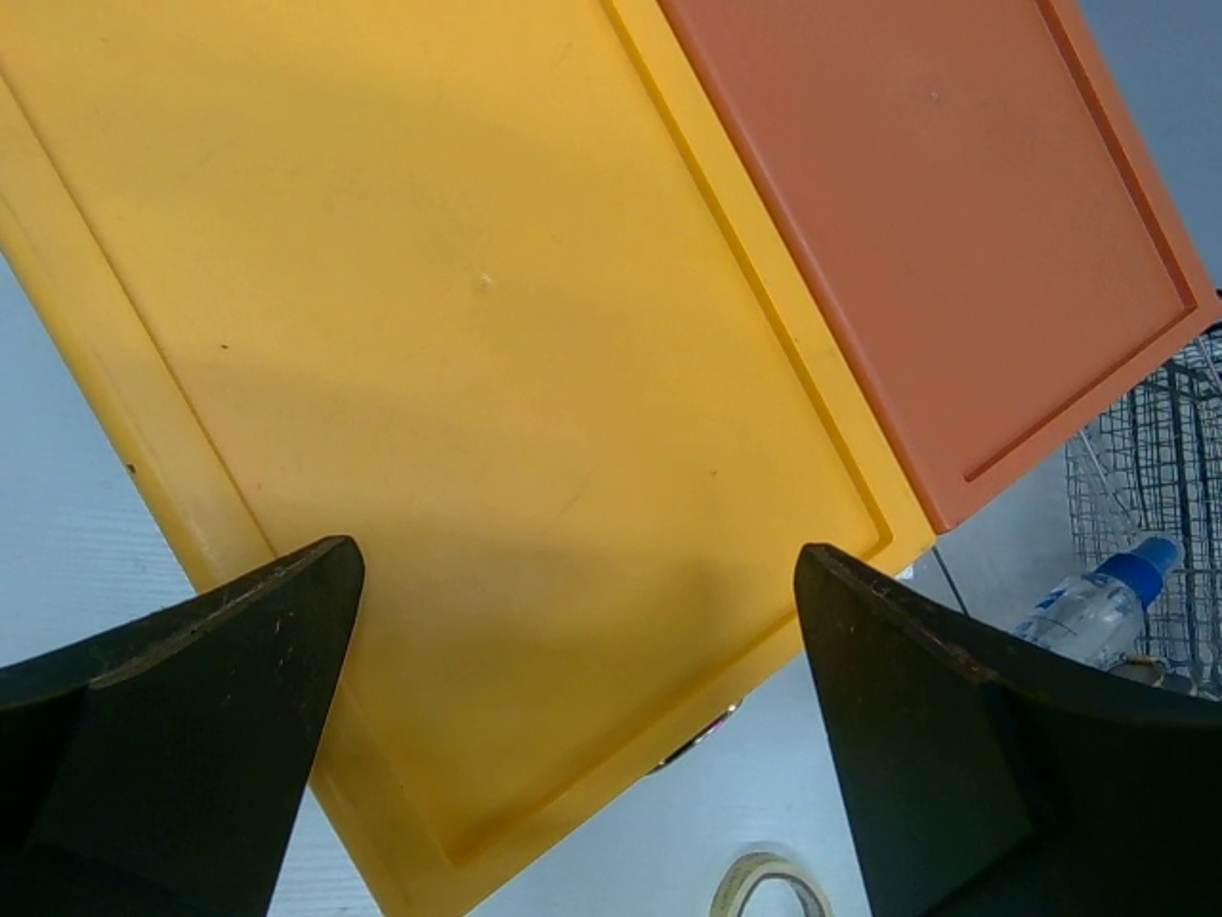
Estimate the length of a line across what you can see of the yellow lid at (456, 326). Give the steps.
Physical span ≈ 16.0 cm
Edges: (150, 502), (740, 165)
Apparent span = √((740 - 150)² + (502 - 165)²) = 679 px
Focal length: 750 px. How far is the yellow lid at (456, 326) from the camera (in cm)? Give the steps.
Distance = focal length × physical span / apparent span = 750 × 16.0 / 679 = 17.7 cm
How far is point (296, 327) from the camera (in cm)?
15.3
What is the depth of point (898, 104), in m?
0.225
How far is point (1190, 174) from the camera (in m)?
0.503
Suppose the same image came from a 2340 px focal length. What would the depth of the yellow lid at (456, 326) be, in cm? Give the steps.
Distance = focal length × physical span / apparent span = 2340 × 16.0 / 679 = 55.1 cm
